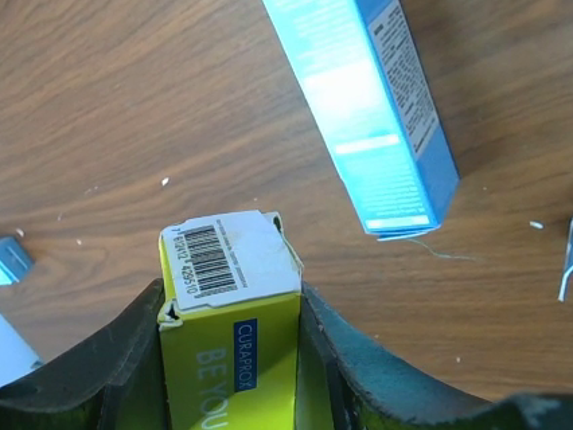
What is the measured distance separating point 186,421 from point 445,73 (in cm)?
16.7

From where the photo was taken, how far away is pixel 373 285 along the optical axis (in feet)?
1.024

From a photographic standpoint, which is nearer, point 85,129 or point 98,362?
point 98,362

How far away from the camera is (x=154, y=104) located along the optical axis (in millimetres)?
301

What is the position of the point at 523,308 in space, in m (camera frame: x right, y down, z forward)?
(0.118, 0.047, 0.273)

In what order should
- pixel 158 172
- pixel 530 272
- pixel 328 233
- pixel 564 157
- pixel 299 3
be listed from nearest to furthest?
1. pixel 299 3
2. pixel 564 157
3. pixel 530 272
4. pixel 328 233
5. pixel 158 172

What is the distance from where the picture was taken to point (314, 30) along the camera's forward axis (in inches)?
7.43

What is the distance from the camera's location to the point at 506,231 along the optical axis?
0.821ft

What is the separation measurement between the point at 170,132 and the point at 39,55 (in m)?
0.100

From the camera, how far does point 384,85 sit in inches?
7.52

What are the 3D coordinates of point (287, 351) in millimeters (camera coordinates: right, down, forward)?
(0, 32, 124)

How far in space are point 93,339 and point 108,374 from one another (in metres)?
0.019

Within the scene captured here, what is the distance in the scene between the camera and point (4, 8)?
1.009 feet

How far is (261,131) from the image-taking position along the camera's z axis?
0.278 m

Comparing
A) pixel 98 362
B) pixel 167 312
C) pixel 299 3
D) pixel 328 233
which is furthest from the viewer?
pixel 328 233

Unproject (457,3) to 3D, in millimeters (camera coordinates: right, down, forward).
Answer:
(62, -77, 200)

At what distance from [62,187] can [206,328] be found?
335 millimetres

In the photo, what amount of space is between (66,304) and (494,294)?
0.435 m

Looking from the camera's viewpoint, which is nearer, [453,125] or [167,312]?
[167,312]

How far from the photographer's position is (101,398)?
2.60 inches

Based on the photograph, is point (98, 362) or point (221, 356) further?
point (221, 356)

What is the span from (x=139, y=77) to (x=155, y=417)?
23.3 cm

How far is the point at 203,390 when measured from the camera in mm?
119
